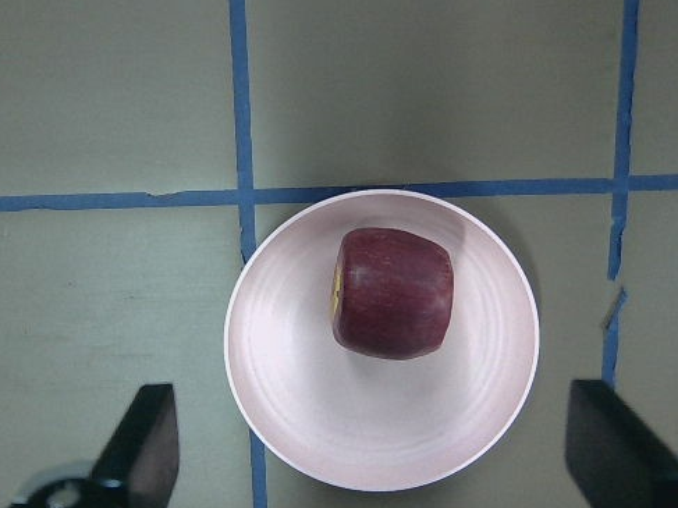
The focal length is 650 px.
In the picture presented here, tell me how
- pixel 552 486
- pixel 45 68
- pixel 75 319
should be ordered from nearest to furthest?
pixel 45 68
pixel 75 319
pixel 552 486

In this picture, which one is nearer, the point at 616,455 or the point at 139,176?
the point at 616,455

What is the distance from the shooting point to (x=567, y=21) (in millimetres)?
400

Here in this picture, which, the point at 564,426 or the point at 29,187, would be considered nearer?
the point at 29,187

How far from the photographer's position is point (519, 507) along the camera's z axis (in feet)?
1.54

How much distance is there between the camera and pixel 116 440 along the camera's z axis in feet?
0.39

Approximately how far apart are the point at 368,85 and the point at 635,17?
16.9cm

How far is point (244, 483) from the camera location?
1.506 feet

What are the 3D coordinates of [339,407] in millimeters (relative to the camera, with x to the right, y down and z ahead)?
(0, 103, 440)

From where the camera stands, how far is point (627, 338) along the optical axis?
0.44 metres

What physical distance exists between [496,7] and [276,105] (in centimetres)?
14.7

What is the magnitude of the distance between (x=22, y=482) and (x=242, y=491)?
0.506 feet

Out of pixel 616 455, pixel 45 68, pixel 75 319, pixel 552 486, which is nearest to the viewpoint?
pixel 616 455

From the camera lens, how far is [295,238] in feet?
1.32

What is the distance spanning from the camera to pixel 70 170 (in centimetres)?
40.9

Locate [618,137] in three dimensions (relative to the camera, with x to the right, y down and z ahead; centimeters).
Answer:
(17.7, -7.4, 41.6)

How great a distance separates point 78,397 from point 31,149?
16.9 cm

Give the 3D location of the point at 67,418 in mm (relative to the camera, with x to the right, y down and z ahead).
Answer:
(-186, 113, 444)

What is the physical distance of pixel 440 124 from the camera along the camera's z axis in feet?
1.35

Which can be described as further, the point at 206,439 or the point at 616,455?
the point at 206,439

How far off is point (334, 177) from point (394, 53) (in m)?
0.09

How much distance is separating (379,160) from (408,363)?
0.448 ft

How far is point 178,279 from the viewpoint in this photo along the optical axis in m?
0.43
